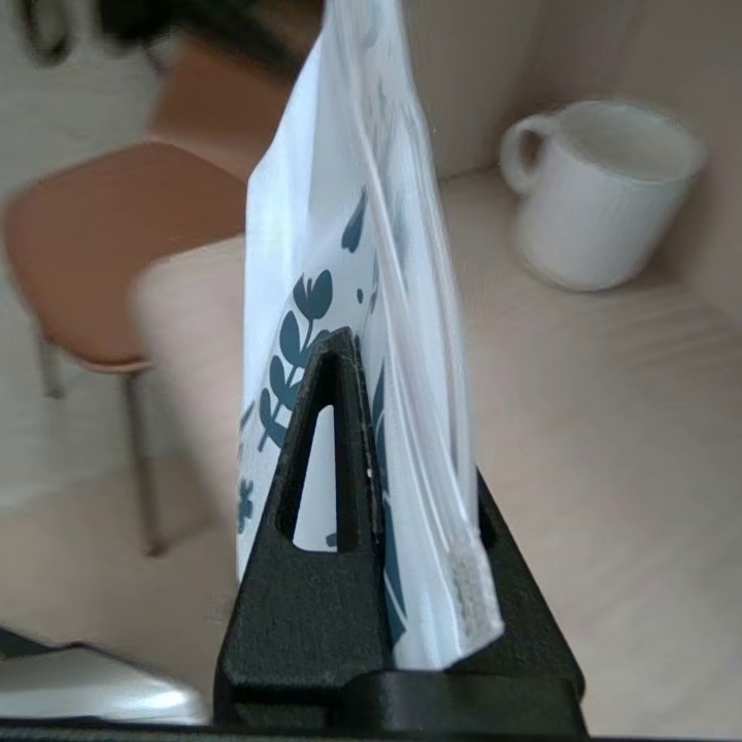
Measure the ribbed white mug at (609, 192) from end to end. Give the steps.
True span ~ 12.0 cm
Endpoints: (590, 101), (628, 280)
Span in pixels = sqrt((628 - 590)**2 + (280 - 101)**2) = 183 px
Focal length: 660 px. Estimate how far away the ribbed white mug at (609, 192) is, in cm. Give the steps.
Depth = focal length * true span / span in pixels = 660 * 12.0 / 183 = 43.3 cm
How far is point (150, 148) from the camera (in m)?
1.04
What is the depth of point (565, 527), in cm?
34.2
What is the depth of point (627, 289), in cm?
46.2
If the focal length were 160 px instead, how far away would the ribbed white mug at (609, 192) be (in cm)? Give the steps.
Depth = focal length * true span / span in pixels = 160 * 12.0 / 183 = 10.5 cm
